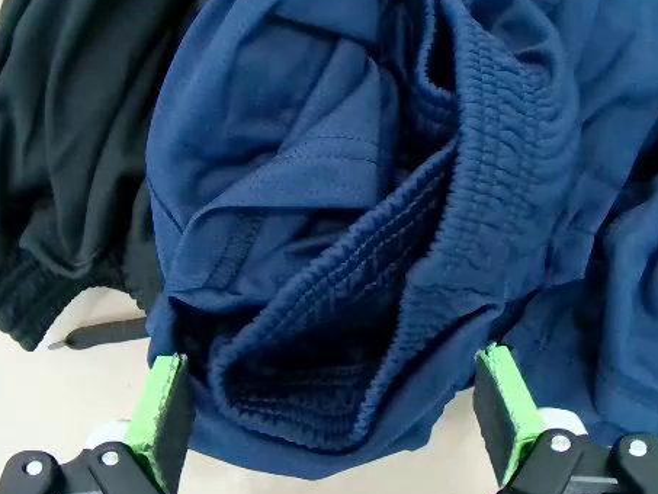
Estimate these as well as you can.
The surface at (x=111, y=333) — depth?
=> 292 millimetres
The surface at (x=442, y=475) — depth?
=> 299 millimetres
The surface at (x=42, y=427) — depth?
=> 293 millimetres
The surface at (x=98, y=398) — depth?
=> 297 millimetres
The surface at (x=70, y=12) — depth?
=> 186 millimetres
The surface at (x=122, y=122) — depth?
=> 204 millimetres
